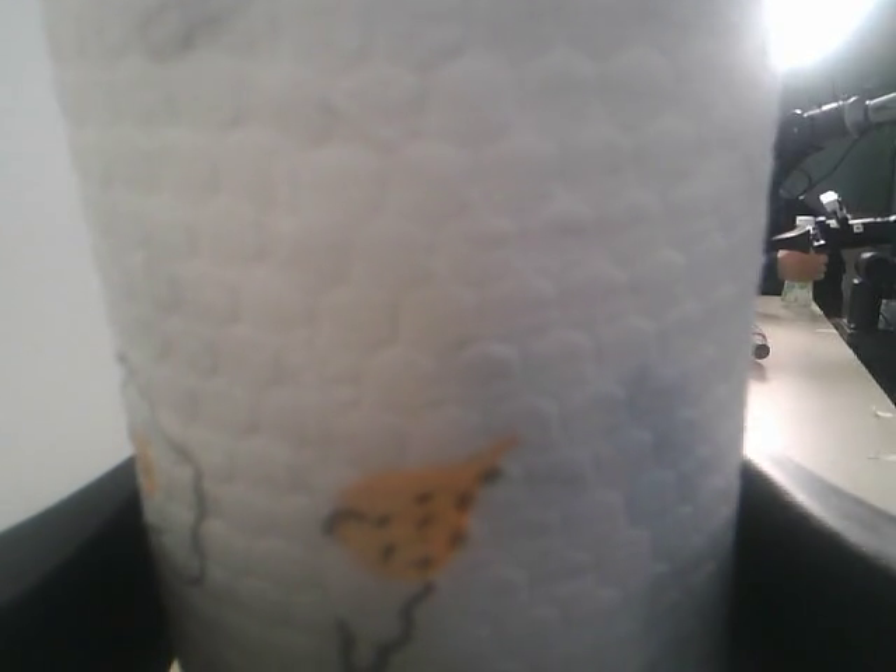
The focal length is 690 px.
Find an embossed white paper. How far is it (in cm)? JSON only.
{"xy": [434, 349], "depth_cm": 5.9}
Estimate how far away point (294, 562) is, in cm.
6.6
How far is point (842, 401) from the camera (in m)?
1.011
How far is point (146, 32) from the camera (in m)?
0.056
